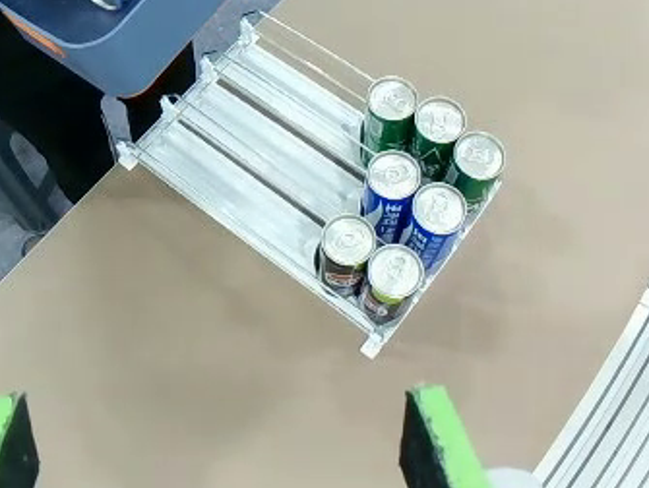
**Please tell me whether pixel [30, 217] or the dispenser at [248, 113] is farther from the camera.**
Pixel [30, 217] is further.

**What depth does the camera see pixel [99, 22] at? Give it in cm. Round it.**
The depth is 62 centimeters.

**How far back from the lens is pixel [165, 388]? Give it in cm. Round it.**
Somewhere near 72 centimeters.

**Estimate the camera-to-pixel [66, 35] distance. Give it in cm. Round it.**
60 centimeters from the camera.

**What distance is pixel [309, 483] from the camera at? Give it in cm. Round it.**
Somewhere near 70 centimeters.

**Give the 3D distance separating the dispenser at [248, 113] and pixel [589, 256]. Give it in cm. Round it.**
It's about 44 centimeters.

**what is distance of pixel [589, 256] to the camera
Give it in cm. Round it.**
Looks like 79 centimeters.

